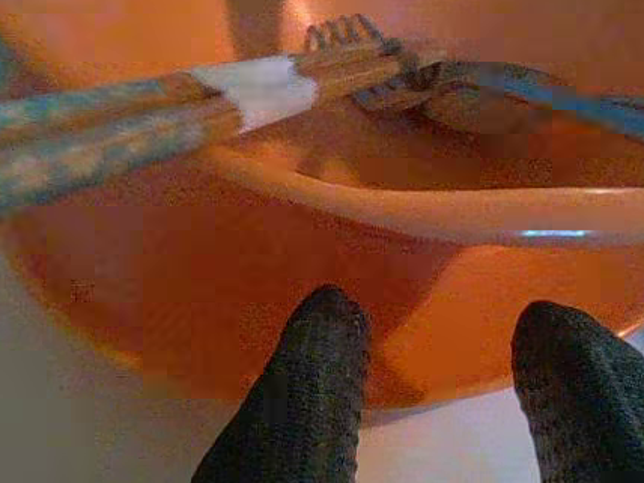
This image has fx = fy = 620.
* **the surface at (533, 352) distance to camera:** 8 centimeters
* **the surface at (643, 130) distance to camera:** 10 centimeters
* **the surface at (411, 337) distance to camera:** 13 centimeters
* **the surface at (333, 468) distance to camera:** 6 centimeters
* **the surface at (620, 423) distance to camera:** 6 centimeters
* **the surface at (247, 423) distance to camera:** 7 centimeters
